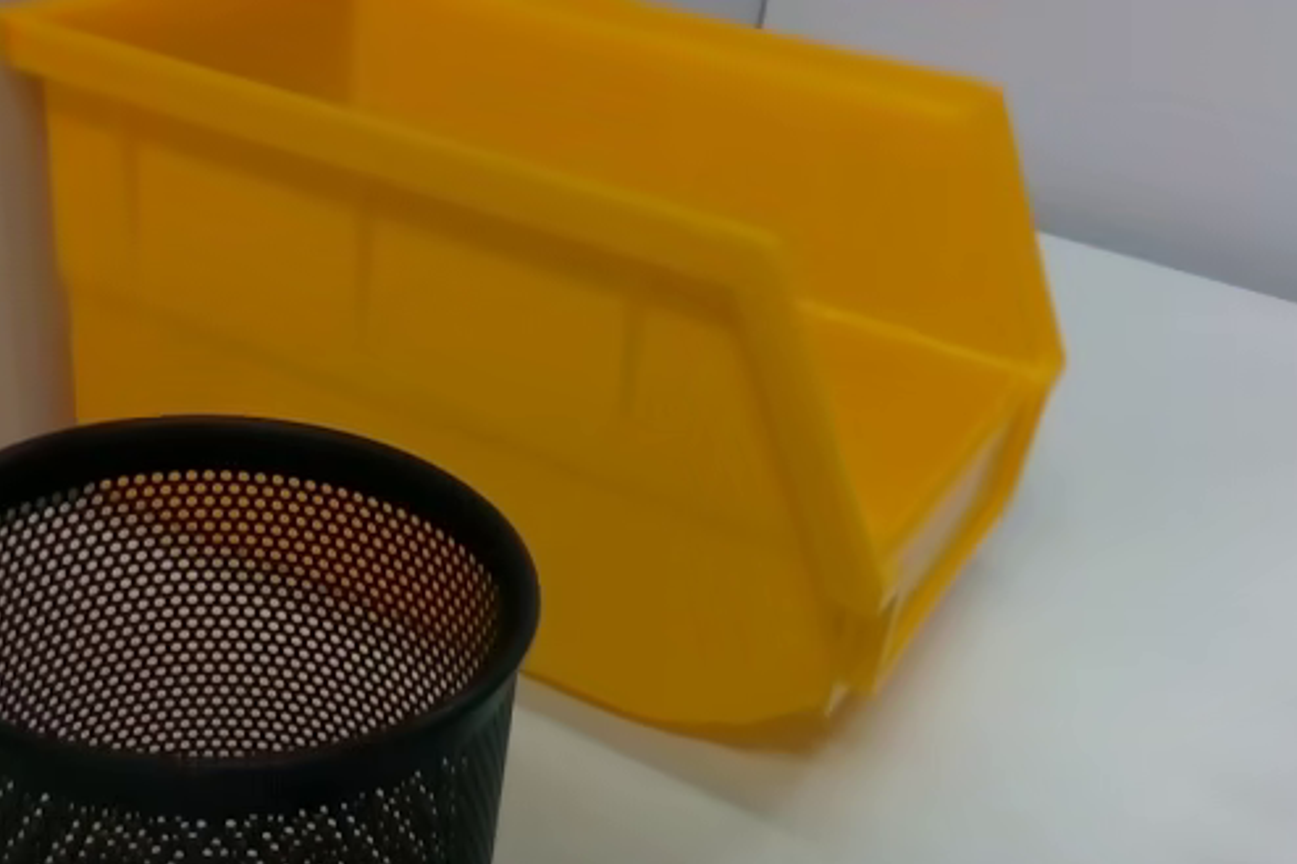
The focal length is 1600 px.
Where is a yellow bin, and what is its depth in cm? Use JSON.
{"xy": [689, 279], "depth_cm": 28.7}
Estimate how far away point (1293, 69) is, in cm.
62.4
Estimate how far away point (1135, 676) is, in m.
0.396
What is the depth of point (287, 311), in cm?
34.5
